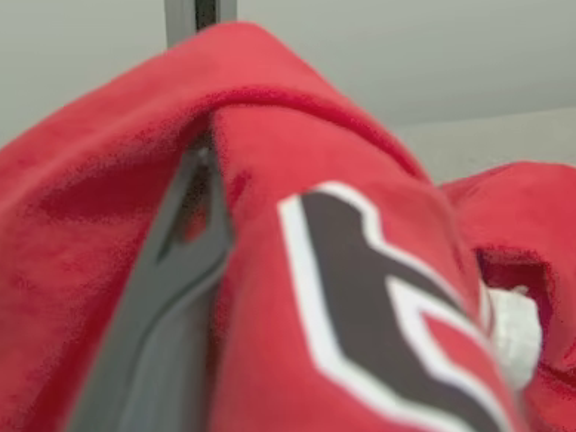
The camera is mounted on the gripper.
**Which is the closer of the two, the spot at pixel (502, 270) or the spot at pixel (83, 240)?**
the spot at pixel (83, 240)

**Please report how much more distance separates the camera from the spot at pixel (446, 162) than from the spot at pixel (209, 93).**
approximately 408 mm

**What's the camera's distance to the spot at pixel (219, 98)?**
approximately 84 mm

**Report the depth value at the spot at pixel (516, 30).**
approximately 836 mm

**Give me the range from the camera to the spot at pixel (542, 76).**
approximately 893 mm

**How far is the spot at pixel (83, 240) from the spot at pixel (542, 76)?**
approximately 887 mm

